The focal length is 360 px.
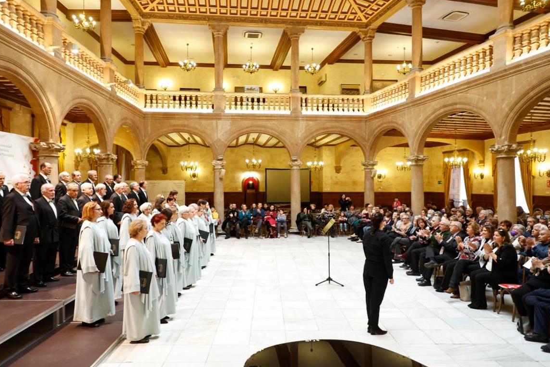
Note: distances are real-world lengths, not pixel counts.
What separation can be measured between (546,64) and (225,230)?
11.1 metres

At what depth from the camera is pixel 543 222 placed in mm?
7629

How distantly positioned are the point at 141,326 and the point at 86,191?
299 centimetres

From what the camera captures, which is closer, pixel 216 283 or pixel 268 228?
pixel 216 283

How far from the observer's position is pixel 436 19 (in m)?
14.3

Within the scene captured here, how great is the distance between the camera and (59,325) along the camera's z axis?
498 centimetres

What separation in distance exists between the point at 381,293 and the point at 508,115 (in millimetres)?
6548

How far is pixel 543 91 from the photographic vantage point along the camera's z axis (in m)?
8.05

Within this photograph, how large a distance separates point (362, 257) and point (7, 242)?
27.7 feet

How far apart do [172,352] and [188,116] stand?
11.6 meters

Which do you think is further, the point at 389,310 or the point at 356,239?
the point at 356,239

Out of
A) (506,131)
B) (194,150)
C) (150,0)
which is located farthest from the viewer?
(194,150)

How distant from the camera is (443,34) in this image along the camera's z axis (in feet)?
50.5

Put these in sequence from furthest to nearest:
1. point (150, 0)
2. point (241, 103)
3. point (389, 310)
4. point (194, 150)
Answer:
point (194, 150)
point (241, 103)
point (150, 0)
point (389, 310)

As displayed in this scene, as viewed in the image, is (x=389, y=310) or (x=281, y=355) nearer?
(x=281, y=355)

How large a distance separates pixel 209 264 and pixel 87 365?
5565 millimetres

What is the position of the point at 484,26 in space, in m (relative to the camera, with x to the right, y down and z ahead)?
(8.61, -6.47, 14.82)

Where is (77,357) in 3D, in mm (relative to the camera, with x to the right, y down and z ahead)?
(-2284, 2006, 4139)

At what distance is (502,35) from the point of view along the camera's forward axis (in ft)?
29.3

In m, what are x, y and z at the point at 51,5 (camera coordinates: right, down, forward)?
(-5.13, -4.08, 8.21)

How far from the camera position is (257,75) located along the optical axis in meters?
20.0

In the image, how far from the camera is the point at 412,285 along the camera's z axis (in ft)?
25.0

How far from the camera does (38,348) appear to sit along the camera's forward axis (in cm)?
432
